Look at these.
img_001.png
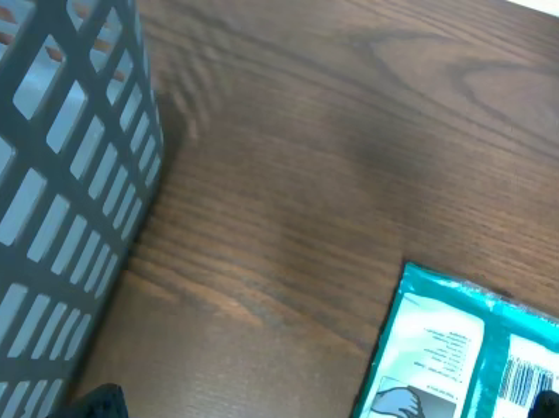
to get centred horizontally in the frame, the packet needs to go left.
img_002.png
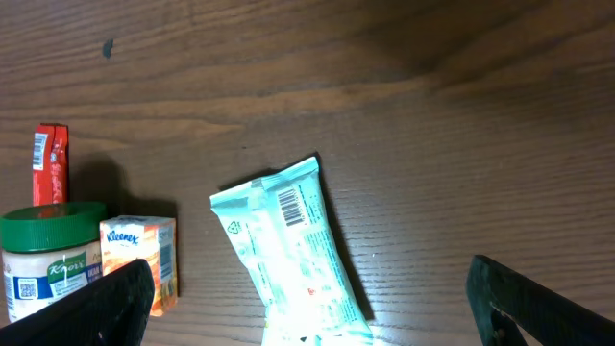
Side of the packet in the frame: left.
